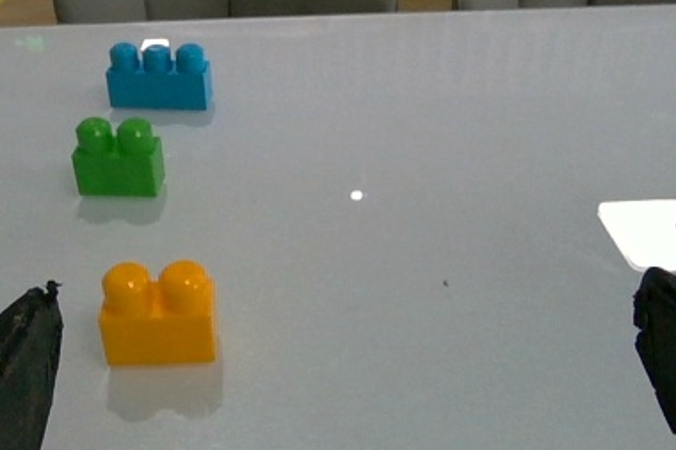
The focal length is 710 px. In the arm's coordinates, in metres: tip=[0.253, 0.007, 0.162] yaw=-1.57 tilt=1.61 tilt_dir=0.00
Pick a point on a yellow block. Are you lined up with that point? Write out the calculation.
Yellow block: at (159, 315)
Spot straight below the gripper: below the picture
Offset right in the picture ~ -0.062 m
Offset up in the picture ~ 0.222 m
Picture right, in the arm's axes = (cos(yaw), sin(yaw)) = (cos(-1.57), sin(-1.57)) = (0.001, -1.000)
Picture up, in the arm's axes = (-sin(yaw), cos(yaw)) = (1.000, 0.001)
Move = offset right * picture right + offset up * picture up = -0.062 * (0.001, -1.000) + 0.222 * (1.000, 0.001) = (0.222, 0.062) m
New position = tip + move = (0.253, 0.007) + (0.222, 0.062) = (0.475, 0.069) m
Distance to move = sqrt(0.222**2 + 0.062**2) = 0.230 m
Lined up (within 0.02 m)? 0.230 >= 0.02, so no
